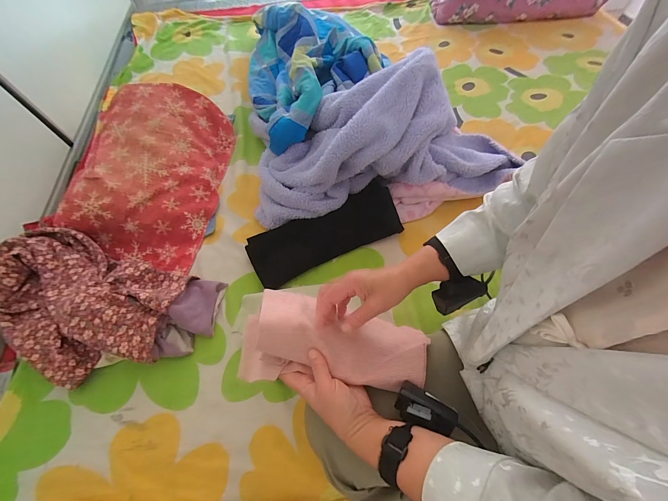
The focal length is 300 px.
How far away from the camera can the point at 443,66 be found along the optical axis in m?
1.07

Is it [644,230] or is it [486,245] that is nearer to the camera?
[644,230]

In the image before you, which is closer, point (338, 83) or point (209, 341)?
point (209, 341)

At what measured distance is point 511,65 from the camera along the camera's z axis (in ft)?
3.51

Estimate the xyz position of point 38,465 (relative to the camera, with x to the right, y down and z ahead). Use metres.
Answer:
(-0.481, 0.350, 0.484)

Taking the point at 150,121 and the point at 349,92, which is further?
the point at 150,121

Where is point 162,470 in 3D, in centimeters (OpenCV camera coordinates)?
(-27.9, 35.7, 48.3)

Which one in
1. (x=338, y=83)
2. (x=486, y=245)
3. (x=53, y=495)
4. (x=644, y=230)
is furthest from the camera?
(x=338, y=83)

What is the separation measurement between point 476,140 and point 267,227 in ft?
1.92

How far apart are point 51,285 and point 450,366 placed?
29.82 inches

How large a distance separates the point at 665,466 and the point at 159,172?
87.8 centimetres

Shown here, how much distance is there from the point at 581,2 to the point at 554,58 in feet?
1.12

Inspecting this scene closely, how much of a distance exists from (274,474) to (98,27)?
6.156 ft

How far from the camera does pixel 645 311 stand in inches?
7.24

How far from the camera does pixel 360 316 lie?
0.38 metres

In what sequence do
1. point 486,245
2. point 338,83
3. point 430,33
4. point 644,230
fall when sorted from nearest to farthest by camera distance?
point 644,230, point 486,245, point 338,83, point 430,33

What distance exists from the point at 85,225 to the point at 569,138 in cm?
87.1

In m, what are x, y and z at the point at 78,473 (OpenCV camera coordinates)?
(-0.410, 0.357, 0.477)

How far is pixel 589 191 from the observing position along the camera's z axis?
0.20 m

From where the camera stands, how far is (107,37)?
134.1 centimetres

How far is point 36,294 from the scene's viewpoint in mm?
599

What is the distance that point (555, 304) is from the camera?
223 millimetres

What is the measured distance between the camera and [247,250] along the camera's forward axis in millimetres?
679
